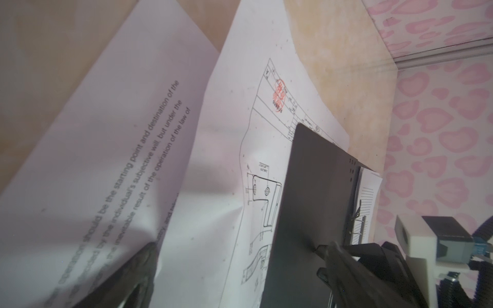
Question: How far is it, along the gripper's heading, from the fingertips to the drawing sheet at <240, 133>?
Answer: around 6 centimeters

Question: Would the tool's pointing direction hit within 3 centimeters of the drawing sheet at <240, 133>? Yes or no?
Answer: no

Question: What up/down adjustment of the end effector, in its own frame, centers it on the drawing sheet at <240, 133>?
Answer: up 4 centimeters

